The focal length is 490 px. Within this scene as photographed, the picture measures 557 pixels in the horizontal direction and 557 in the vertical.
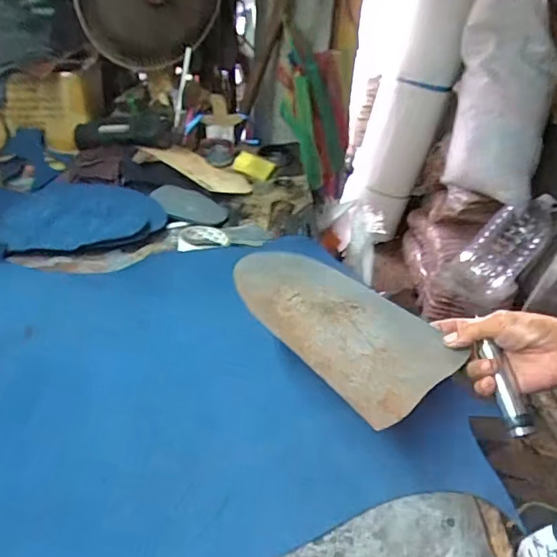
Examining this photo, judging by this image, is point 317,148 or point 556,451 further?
point 556,451

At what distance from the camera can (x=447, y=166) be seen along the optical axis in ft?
6.300

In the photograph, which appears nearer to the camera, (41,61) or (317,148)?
(41,61)

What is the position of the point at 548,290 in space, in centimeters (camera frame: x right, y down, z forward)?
(101.1, 4.4, 181.4)

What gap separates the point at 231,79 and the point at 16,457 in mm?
1463

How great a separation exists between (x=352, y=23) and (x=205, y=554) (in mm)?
1077

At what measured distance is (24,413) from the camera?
22.15 inches

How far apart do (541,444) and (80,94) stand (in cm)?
164.7

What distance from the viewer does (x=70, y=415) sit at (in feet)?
1.858

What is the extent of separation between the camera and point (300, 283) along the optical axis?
57.4 cm

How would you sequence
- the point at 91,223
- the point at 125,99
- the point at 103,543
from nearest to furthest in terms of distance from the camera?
the point at 103,543
the point at 91,223
the point at 125,99

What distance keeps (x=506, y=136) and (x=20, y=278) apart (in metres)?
1.661

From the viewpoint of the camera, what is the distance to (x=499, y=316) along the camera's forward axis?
48.2cm

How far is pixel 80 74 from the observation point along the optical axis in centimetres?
103.2

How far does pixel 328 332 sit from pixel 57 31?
122.6 centimetres

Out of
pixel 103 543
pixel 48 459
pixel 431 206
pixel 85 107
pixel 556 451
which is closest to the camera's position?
pixel 103 543

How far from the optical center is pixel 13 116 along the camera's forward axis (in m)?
1.048

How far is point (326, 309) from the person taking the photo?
54.2cm

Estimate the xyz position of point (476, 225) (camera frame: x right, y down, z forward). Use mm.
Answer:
(814, -220, 1997)

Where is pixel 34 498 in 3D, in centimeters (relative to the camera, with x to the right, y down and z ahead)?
(-24.8, 22.4, 49.3)

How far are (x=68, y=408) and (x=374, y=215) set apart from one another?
0.819m

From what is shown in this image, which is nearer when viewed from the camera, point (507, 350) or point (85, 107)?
point (507, 350)

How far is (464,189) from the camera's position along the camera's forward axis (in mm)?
1910
